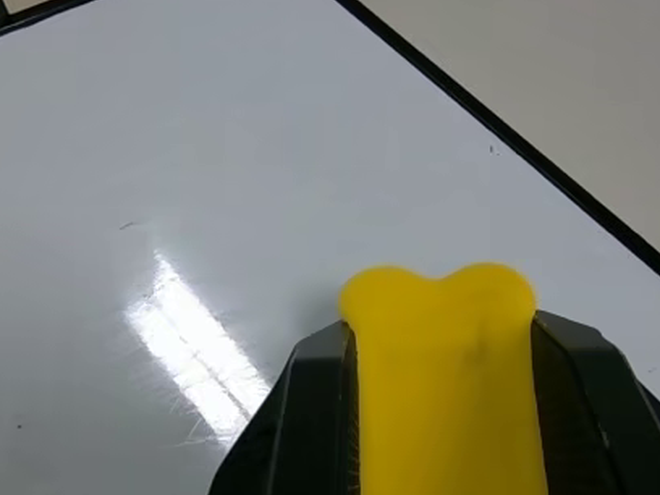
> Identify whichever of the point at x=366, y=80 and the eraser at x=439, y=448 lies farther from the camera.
Probably the point at x=366, y=80.
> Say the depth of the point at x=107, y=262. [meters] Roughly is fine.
Roughly 0.12 meters from the viewpoint.
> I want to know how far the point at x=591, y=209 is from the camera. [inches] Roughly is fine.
I'd estimate 5 inches.
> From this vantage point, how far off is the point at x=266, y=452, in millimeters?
It's 68 millimeters away.
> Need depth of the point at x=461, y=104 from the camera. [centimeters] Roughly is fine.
Approximately 14 centimeters.
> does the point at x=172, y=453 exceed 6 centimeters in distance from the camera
yes
